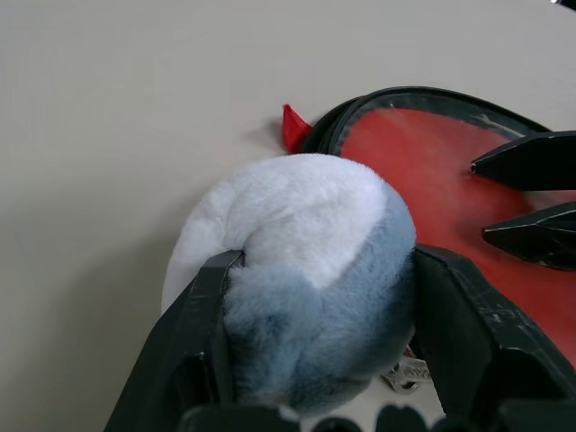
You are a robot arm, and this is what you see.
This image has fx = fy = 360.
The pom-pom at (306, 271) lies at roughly 77 mm from the camera.
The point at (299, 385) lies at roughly 76 mm from the camera.
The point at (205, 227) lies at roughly 99 mm from the camera.
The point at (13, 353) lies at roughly 100 mm from the camera.
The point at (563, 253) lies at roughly 124 mm from the camera.
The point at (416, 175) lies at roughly 160 mm from the camera.
